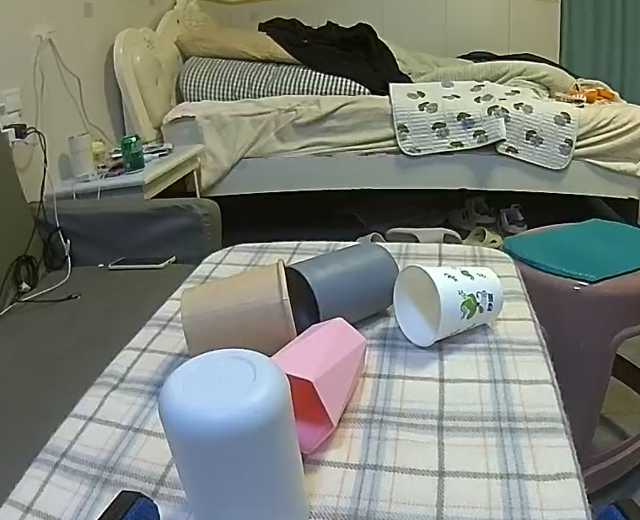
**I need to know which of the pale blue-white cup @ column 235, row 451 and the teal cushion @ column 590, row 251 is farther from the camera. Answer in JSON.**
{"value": "teal cushion"}

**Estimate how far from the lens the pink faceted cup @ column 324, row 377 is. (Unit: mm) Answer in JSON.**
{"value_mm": 325}

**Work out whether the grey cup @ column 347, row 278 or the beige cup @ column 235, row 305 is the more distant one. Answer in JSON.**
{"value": "grey cup"}

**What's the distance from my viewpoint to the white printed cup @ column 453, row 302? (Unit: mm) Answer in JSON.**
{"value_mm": 418}

